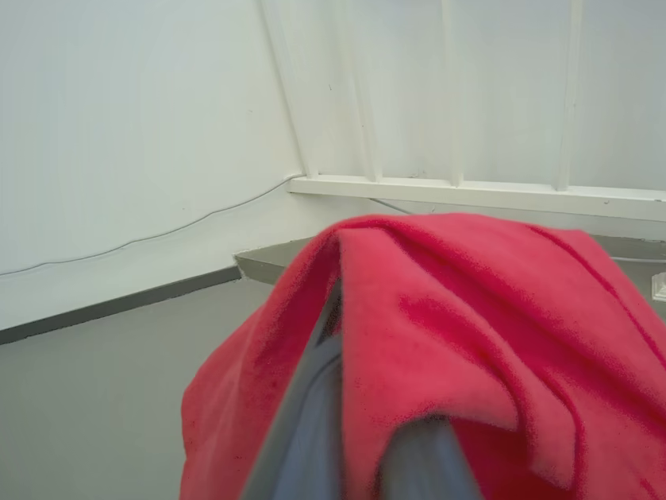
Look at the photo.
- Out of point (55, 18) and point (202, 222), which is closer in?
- Point (55, 18).
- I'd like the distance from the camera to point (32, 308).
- Around 1.033 m.
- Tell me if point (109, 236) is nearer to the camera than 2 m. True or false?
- True.
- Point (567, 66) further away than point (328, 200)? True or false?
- False.
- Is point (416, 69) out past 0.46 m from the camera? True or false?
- True.
